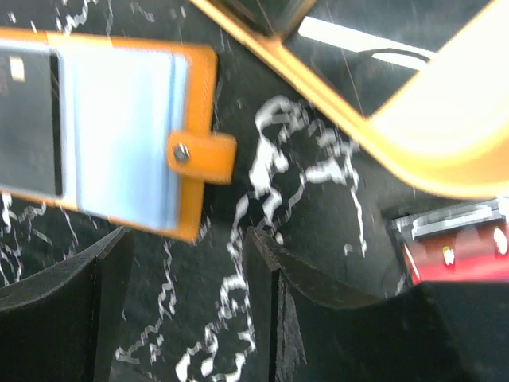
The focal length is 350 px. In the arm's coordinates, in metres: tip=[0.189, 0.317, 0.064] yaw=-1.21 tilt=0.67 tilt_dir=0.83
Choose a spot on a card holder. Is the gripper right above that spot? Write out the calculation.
Card holder: at (93, 103)
Going straight down, the gripper lands at: (219, 202)
Gap right in the picture: about -0.068 m
Gap up in the picture: about 0.053 m
Picture right, in the arm's axes = (cos(yaw), sin(yaw)) = (cos(-1.21), sin(-1.21)) = (0.353, -0.936)
Picture up, in the arm's axes = (-sin(yaw), cos(yaw)) = (0.936, 0.353)
Move = gap right * picture right + gap up * picture up = -0.068 * (0.353, -0.936) + 0.053 * (0.936, 0.353) = (0.026, 0.082) m
Target = tip + move = (0.189, 0.317) + (0.026, 0.082) = (0.215, 0.399) m
Distance to move = sqrt(0.026^2 + 0.082^2) = 0.086 m
Lined up (within 0.02 m)? 0.086 >= 0.02, so no
